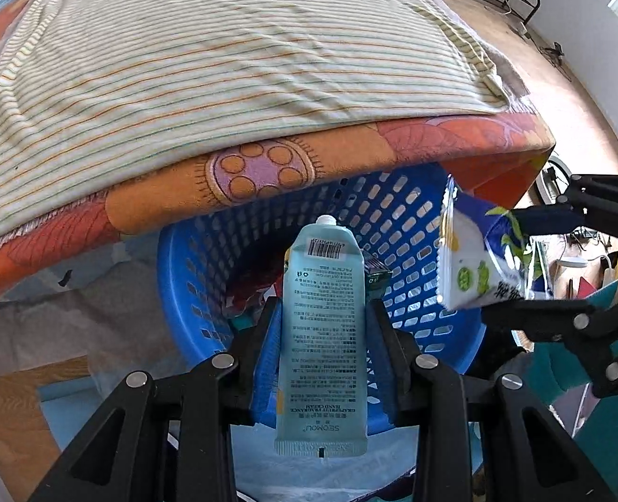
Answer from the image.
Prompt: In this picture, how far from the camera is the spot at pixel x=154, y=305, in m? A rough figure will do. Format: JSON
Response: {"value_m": 0.38}

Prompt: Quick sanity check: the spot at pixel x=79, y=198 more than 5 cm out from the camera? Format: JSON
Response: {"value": true}

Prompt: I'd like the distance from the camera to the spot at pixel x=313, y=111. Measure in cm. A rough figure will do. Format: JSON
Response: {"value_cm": 15}

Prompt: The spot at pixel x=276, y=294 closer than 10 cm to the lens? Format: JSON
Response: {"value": false}

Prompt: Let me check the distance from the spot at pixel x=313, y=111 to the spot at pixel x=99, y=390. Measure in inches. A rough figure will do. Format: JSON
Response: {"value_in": 18}

